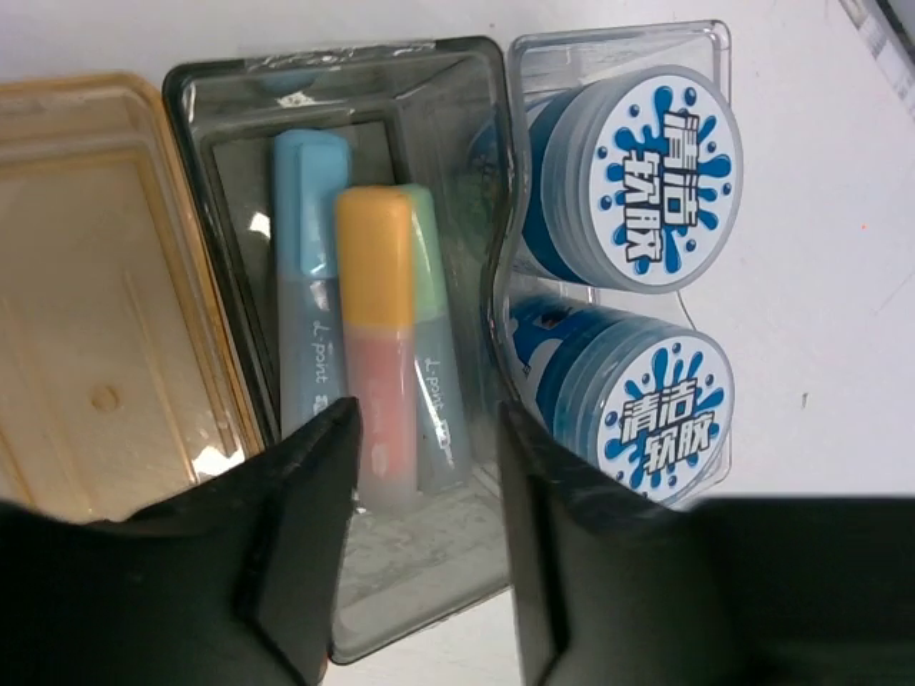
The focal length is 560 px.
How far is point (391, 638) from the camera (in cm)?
16.5
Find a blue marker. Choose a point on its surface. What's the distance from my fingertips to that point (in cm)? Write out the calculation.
Where the fingertips would meet: at (426, 411), depth ≈ 14.9 cm
Blue marker: at (312, 165), depth ≈ 16.9 cm
Forward = object depth - fingertip depth = 16.9 - 14.9 = 2.0 cm
Right of the fingertips ≈ -3.5 cm
Down from the fingertips ≈ -7.2 cm
Total distance = sqrt(forward^2 + right^2 + down^2) = sqrt(2.0^2 + (-3.5)^2 + (-7.2)^2) = 8.3 cm
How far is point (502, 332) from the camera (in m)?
0.182
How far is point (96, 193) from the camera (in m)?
0.163
